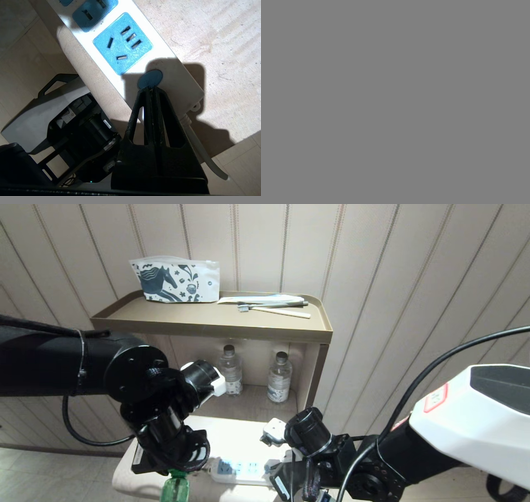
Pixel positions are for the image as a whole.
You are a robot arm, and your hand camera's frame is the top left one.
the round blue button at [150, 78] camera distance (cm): 14.0
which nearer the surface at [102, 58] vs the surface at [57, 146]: surface at [102, 58]
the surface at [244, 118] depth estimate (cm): 13.8
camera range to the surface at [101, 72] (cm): 15.7
